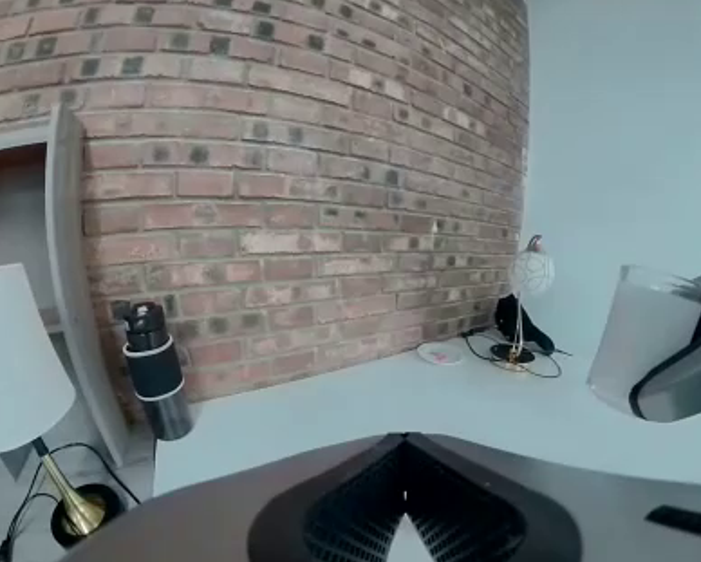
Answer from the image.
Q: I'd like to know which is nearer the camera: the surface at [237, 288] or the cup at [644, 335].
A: The cup at [644, 335].
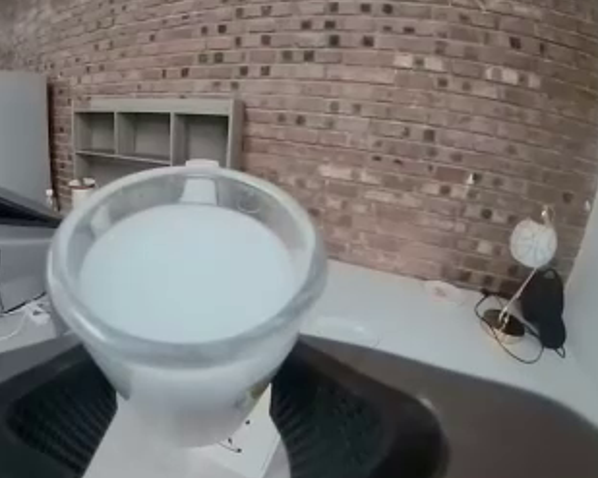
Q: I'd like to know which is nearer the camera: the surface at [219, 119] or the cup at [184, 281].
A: The cup at [184, 281].
